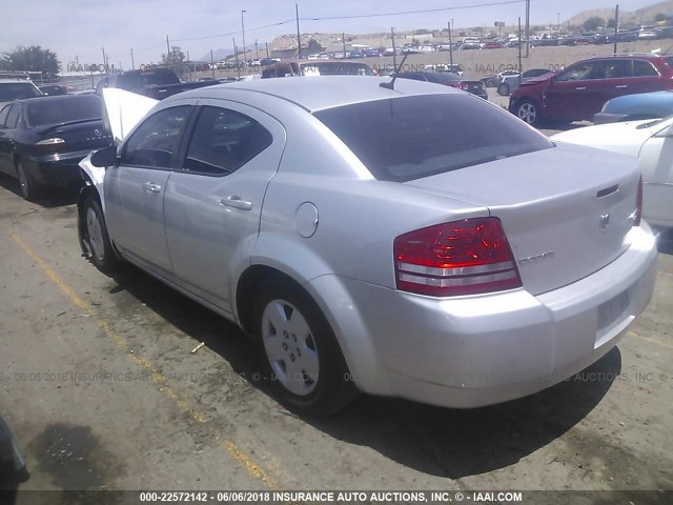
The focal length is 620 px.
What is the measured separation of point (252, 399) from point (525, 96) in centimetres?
1366

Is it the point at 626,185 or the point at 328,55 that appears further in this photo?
the point at 328,55

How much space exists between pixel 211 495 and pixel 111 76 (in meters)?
16.0

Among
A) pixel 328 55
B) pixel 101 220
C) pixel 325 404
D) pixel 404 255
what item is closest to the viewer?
pixel 404 255

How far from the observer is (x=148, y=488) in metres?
2.78

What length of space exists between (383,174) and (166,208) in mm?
1698

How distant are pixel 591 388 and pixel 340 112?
6.65 feet

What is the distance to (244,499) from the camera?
2701 mm

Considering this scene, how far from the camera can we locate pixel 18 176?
31.4ft

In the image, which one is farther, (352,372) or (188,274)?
(188,274)

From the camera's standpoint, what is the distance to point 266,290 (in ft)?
10.6

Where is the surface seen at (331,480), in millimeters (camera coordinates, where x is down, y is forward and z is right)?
(1016, 2779, -21)

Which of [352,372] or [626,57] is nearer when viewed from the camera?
[352,372]

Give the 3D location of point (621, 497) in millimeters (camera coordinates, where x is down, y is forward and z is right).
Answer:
(1018, 2594, 1189)

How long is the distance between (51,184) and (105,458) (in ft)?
21.9

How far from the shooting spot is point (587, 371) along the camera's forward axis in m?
3.54

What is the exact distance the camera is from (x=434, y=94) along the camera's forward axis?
148 inches

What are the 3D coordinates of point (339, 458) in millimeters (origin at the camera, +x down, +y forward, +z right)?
(967, 2930, 12)

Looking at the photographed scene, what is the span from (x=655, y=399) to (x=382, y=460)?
5.05ft

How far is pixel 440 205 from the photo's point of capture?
252cm

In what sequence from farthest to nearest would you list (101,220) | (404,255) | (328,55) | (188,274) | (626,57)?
(328,55) > (626,57) > (101,220) > (188,274) > (404,255)

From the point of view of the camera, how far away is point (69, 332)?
14.7 feet

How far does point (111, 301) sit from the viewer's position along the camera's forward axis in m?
5.05
